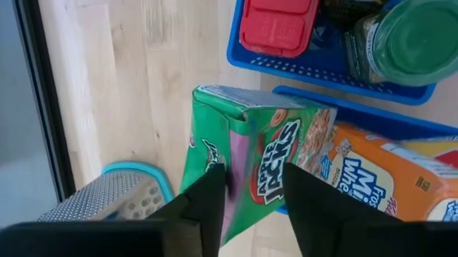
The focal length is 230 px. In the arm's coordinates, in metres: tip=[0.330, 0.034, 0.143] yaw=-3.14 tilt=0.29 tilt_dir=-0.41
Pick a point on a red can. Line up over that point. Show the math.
Red can: pixel (277, 20)
Going straight down, the gripper lands at: (252, 171)
Gap right in the image ≈ 0.003 m
Gap up in the image ≈ 0.080 m
Image right, in the arm's axes = (cos(yaw), sin(yaw)) = (cos(-3.14), sin(-3.14)) = (-1.000, -0.002)
Image up, in the arm's axes = (-sin(yaw), cos(yaw)) = (0.002, -1.000)
Move = gap right × image right + gap up × image up = 0.003 × (-1.000, -0.002) + 0.080 × (0.002, -1.000) = (-0.003, -0.080) m
Goal = tip + move = (0.330, 0.034) + (-0.003, -0.080) = (0.327, -0.046) m
Length of the move = √((-0.003)² + (-0.080)²) = 0.080 m
Lined up already (within 0.02 m)? 0.080 ≥ 0.02, so no
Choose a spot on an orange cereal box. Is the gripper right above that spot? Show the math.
Orange cereal box: pixel (396, 179)
Going straight down, the gripper lands at: (252, 171)
Gap right in the image ≈ 0.075 m
Gap up in the image ≈ -0.012 m
Image right, in the arm's axes = (cos(yaw), sin(yaw)) = (cos(-3.14), sin(-3.14)) = (-1.000, -0.002)
Image up, in the arm's axes = (-sin(yaw), cos(yaw)) = (0.002, -1.000)
Move = gap right × image right + gap up × image up = 0.075 × (-1.000, -0.002) + (-0.012) × (0.002, -1.000) = (-0.075, 0.012) m
Goal = tip + move = (0.330, 0.034) + (-0.075, 0.012) = (0.255, 0.046) m
Length of the move = √((-0.075)² + 0.012²) = 0.076 m
Lined up (within 0.02 m)? 0.076 ≥ 0.02, so no
